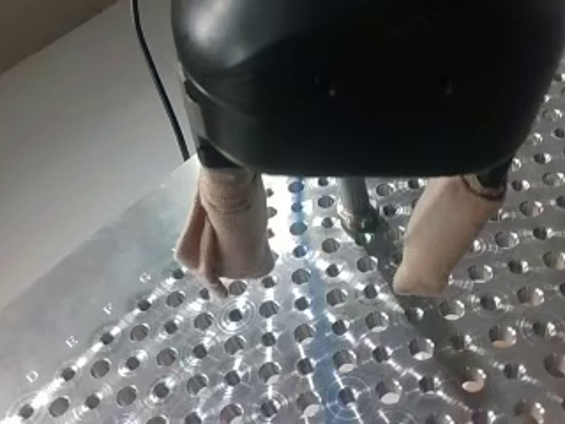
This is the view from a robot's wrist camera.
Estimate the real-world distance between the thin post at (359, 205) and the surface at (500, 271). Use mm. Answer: about 63 millimetres
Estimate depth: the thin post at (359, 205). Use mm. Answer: about 230 millimetres
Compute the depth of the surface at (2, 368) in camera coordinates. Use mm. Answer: about 235 millimetres
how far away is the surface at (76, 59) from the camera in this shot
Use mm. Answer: about 2110 millimetres
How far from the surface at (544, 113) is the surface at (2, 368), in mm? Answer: about 274 millimetres
